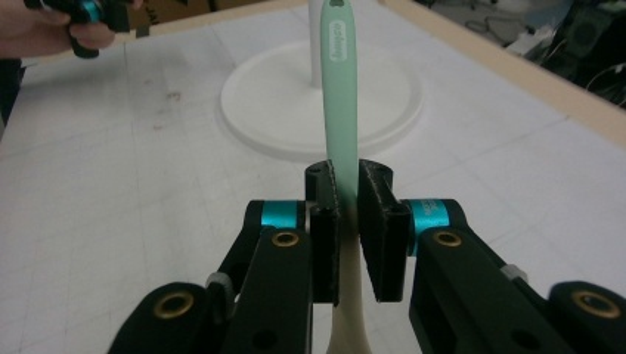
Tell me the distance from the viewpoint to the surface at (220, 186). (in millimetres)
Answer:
257 millimetres
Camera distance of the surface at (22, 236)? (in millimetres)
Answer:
235 millimetres
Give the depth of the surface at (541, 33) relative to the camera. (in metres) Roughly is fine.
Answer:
1.70 metres
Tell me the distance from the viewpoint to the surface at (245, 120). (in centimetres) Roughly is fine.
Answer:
30 centimetres
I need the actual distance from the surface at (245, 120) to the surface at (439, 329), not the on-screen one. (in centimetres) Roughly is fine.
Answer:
26 centimetres
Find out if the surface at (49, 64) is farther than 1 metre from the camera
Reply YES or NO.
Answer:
NO
